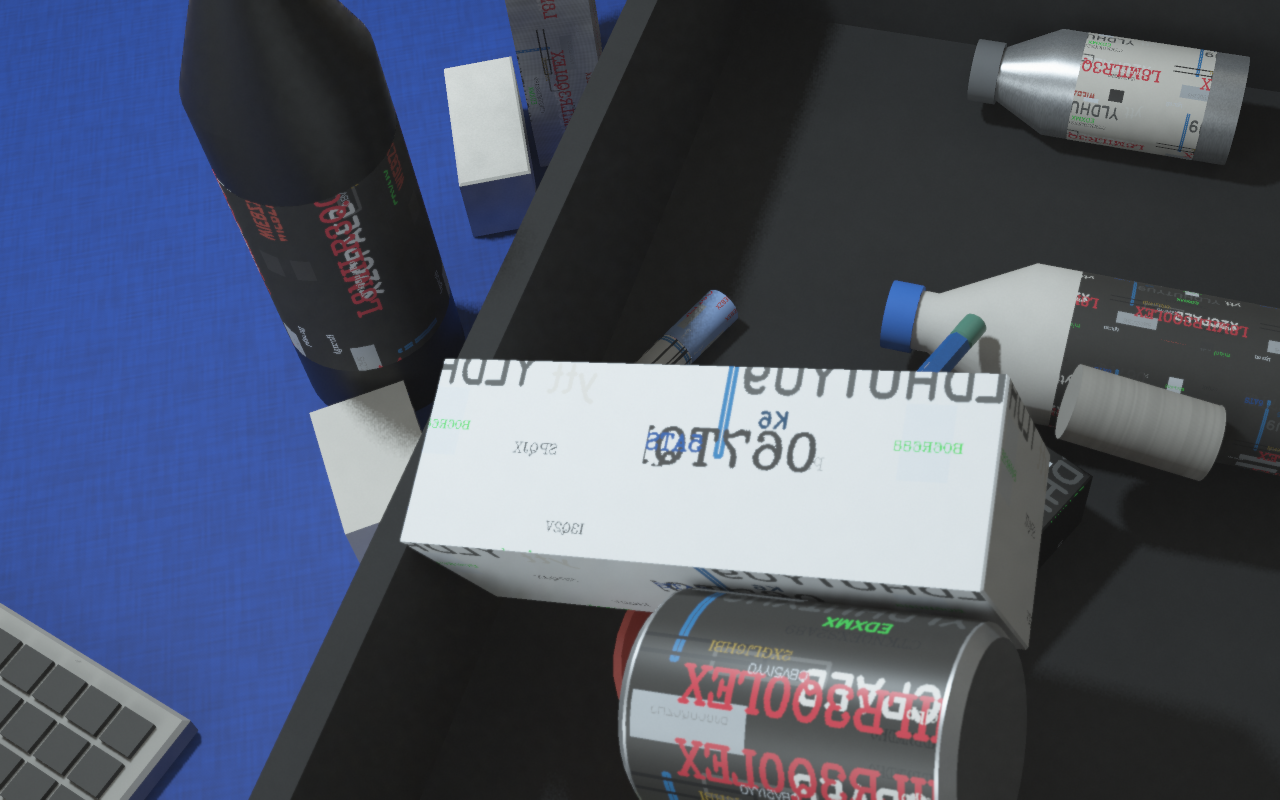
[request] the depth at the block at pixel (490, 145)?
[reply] About 31 inches.
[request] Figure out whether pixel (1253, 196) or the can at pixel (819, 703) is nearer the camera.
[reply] The can at pixel (819, 703).
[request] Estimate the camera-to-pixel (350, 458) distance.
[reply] About 28 inches.
